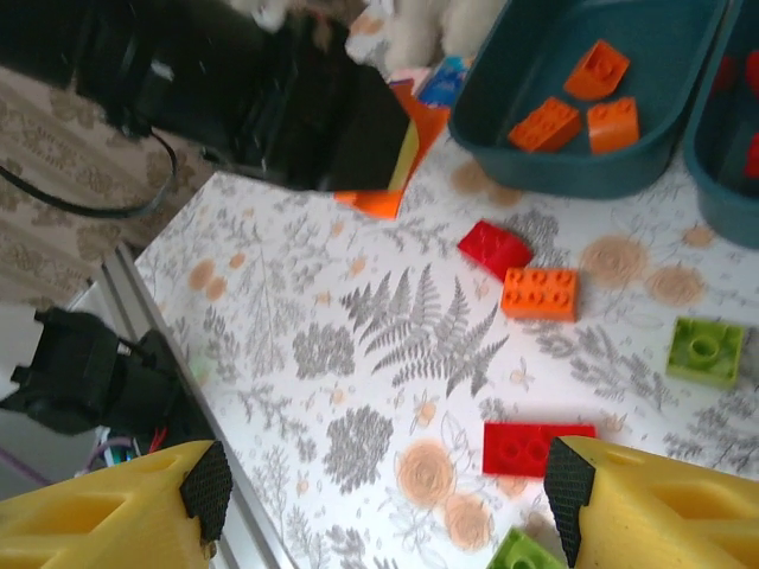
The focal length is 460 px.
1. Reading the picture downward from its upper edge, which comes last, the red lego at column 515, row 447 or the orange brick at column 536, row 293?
The red lego
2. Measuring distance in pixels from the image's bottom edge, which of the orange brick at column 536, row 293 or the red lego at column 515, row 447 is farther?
The orange brick
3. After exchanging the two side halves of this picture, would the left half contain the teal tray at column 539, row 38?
Yes
